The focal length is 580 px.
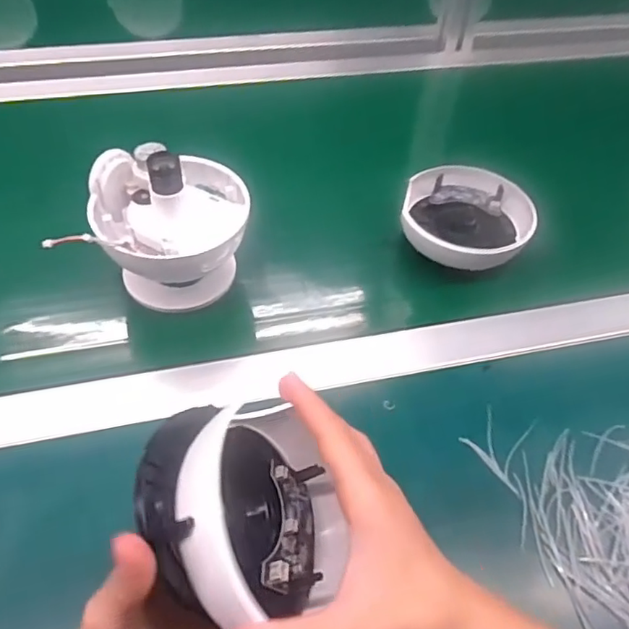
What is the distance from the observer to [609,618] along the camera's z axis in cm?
33.3

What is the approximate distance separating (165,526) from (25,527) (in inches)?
6.16

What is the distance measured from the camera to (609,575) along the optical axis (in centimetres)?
34.9

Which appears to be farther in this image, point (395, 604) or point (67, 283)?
point (67, 283)

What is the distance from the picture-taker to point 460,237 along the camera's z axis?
53.8 cm

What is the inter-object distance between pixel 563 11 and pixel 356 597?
5.274 ft

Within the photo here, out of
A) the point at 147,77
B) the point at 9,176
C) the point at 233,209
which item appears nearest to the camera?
the point at 233,209

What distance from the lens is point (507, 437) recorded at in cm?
40.6

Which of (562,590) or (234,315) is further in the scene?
(234,315)

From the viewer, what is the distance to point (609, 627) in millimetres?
330

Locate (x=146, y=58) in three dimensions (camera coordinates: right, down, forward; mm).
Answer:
(-268, -408, 917)

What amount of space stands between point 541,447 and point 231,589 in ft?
0.855

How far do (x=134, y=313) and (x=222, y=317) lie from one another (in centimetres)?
8.0

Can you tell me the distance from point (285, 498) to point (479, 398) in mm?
185

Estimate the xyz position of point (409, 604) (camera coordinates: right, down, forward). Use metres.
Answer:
(0.039, 0.119, 0.235)

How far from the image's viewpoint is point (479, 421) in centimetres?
41.3

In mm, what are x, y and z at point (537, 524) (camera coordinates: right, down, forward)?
(142, 134, 368)

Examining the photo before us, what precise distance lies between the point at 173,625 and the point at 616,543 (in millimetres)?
271

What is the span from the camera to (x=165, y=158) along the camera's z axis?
1.359ft

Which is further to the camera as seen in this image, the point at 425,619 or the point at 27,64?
the point at 27,64

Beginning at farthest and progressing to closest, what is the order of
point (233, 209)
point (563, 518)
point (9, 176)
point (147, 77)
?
point (147, 77) → point (9, 176) → point (233, 209) → point (563, 518)

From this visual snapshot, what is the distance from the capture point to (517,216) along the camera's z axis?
529mm

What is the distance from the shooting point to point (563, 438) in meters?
0.408
